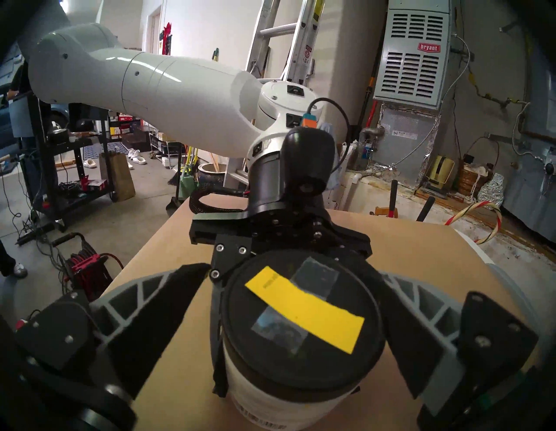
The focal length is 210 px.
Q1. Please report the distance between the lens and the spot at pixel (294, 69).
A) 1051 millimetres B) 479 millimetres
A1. A

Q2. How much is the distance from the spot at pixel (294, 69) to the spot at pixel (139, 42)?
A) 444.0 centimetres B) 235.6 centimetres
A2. A

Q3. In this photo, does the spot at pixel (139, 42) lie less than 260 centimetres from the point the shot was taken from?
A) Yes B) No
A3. B

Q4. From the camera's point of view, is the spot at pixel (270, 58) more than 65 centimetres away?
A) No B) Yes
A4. B

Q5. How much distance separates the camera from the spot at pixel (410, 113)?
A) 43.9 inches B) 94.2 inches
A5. A

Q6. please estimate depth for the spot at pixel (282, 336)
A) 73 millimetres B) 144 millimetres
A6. A

